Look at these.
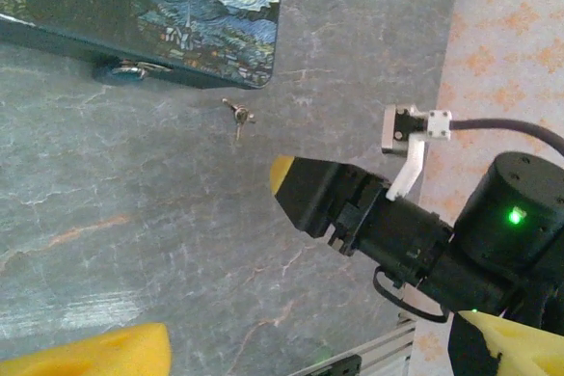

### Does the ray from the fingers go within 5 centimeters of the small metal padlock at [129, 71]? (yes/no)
No

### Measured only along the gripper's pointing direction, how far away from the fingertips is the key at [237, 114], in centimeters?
28.2 centimeters

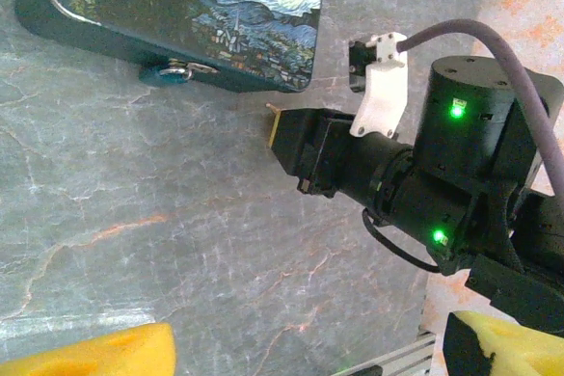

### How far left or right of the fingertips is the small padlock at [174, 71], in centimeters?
Left 8.9 centimeters

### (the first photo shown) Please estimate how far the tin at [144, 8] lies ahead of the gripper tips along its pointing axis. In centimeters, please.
15.8 centimeters

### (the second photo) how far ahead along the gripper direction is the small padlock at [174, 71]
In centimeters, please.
18.6 centimeters

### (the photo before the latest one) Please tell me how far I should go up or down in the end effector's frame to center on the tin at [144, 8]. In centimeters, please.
Up 7.3 centimeters

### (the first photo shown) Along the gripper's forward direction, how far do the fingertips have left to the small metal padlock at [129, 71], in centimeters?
17.9 centimeters

